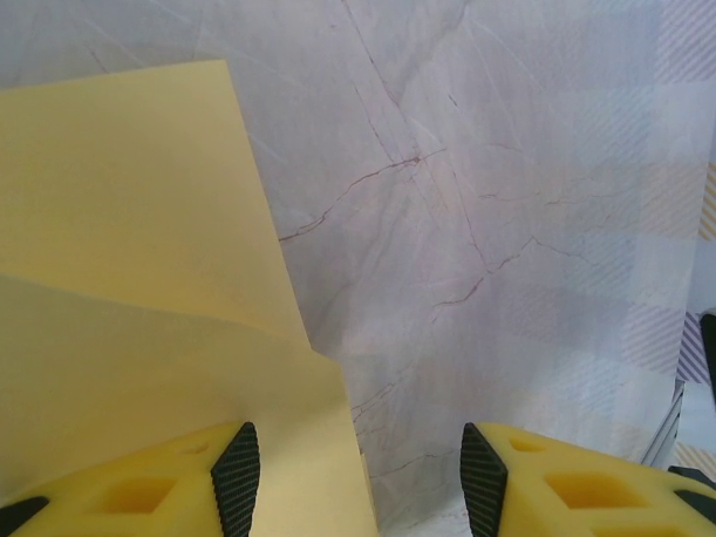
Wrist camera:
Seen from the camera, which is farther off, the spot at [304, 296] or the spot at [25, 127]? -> the spot at [304, 296]
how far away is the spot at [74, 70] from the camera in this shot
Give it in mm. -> 65 mm
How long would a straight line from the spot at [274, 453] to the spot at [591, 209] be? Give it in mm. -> 200 mm
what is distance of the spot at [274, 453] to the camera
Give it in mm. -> 100 mm
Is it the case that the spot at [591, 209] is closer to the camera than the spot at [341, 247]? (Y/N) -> N
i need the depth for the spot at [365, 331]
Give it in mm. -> 119 mm
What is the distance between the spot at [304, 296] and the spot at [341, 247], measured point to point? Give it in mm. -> 15 mm
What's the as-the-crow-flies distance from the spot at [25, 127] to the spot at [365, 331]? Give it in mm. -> 82 mm
